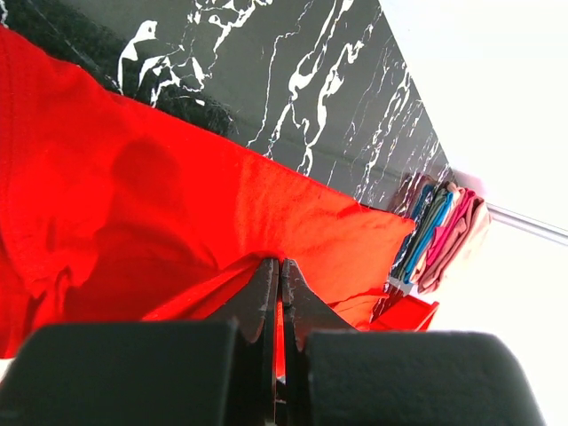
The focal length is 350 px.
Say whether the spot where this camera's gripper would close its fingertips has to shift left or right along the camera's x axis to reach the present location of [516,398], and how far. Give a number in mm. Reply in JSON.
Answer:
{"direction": "right", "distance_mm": 22}

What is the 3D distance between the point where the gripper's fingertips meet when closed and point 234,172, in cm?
9.1

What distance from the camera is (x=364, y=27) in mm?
283

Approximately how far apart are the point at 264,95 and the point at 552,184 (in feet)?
1.748

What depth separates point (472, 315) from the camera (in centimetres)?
89.2

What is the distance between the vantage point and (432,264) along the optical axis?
0.687 metres

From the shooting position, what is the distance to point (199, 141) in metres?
0.194

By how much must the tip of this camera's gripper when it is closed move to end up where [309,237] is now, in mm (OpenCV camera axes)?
(25, 1, 190)

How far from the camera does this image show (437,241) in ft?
2.272

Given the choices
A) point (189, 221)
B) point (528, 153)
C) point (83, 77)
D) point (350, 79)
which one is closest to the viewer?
point (83, 77)

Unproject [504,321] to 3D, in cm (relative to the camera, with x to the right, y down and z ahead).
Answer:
(54.6, 26.3, 85.3)

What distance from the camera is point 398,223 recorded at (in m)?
0.533

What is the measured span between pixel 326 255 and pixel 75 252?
0.270 metres

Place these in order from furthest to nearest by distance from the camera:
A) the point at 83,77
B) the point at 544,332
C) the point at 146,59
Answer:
the point at 544,332
the point at 146,59
the point at 83,77

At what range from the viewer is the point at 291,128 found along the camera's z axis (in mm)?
263

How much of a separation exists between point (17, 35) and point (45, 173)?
49mm

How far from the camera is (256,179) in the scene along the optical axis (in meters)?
0.243

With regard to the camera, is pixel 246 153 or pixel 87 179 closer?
pixel 87 179

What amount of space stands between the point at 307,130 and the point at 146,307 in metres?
0.176

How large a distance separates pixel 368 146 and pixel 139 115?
0.270 metres

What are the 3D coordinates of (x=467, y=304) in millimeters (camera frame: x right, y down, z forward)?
(478, 233, 901)

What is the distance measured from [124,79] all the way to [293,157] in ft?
0.484

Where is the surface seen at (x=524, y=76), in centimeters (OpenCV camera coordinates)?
(21.2, -12.4, 30.4)

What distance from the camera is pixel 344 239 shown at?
0.407 metres

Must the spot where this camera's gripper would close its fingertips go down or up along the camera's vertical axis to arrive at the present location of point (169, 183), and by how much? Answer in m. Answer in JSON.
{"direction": "up", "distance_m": 0.037}

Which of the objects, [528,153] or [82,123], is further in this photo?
[528,153]

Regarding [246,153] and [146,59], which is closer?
[146,59]
